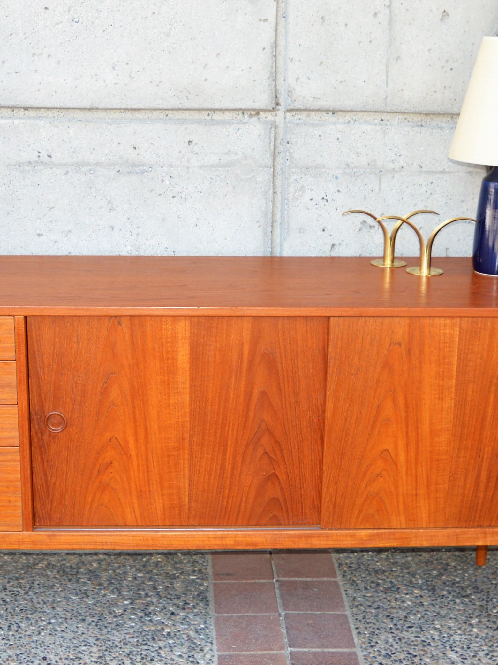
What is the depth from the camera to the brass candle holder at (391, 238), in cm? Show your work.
Edges: (342, 214), (438, 214)
Real size across the view ≈ 26.1 cm
Size in the image = 438 − 342 = 96 px
Focal length ≈ 920 px
Distance from the camera = focal length × real size / size in the image = 920 × 26.1 / 96 = 250.1 cm
